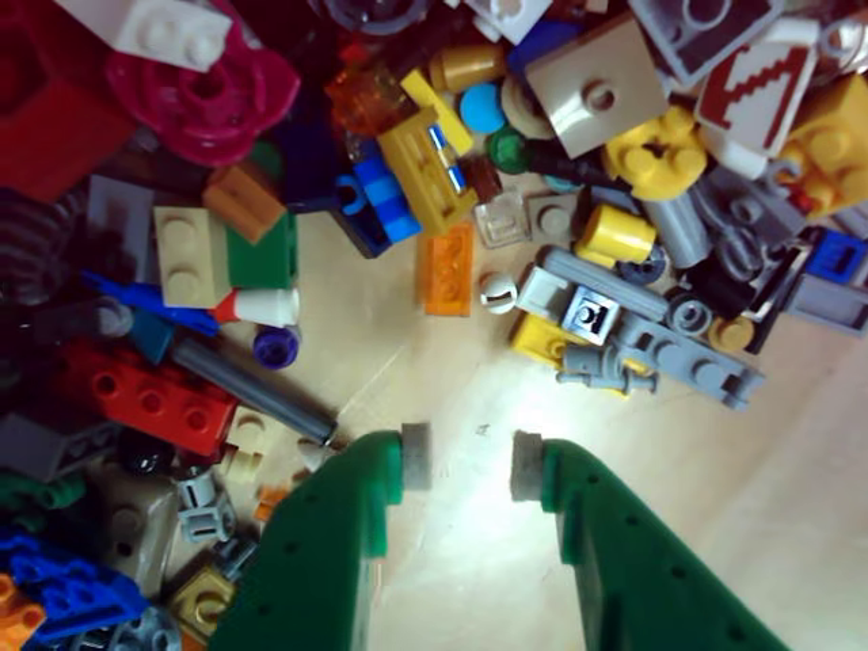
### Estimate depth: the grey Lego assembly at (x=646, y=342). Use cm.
10.3 centimeters

